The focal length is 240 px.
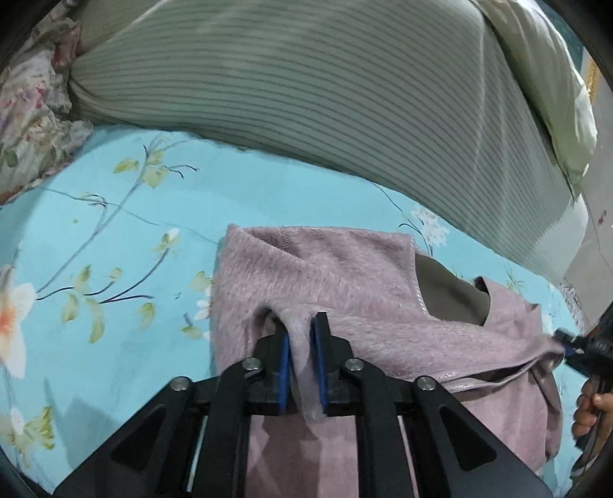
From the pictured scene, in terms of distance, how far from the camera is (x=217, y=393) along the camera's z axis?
62mm

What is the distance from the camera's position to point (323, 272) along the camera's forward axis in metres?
0.159

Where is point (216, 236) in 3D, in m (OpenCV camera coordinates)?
(-0.076, -0.018, 0.200)

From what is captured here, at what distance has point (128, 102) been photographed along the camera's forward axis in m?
0.242

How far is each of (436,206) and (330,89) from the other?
23.2 cm

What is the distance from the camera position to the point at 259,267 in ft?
0.517

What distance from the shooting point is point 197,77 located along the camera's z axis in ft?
0.766

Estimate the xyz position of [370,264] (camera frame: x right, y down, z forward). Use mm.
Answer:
(55, 6, 188)

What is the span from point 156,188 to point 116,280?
0.356ft

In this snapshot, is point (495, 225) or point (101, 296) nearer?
point (101, 296)

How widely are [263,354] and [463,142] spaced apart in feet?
1.148

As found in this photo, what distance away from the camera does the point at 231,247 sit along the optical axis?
0.163 meters

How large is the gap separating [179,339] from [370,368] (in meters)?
0.130

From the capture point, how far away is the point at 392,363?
118 mm

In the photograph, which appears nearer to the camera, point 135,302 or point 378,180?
point 135,302

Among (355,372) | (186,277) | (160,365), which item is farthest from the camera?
(186,277)

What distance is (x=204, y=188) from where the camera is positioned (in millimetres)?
225

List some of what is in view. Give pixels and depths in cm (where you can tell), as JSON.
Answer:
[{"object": "floral cushion", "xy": [27, 114]}, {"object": "turquoise floral bedsheet", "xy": [114, 238], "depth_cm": 16.4}, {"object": "large striped grey-green pillow", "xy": [326, 95], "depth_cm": 25.3}]
